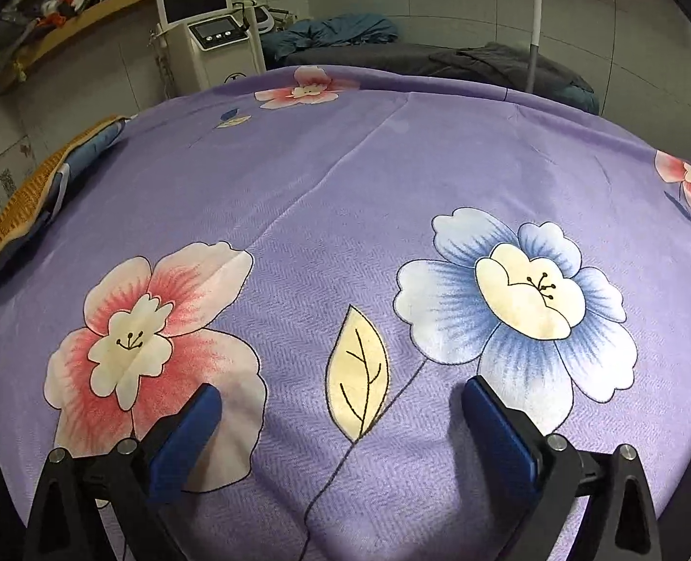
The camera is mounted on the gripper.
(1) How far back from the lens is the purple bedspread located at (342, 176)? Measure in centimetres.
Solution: 21.5
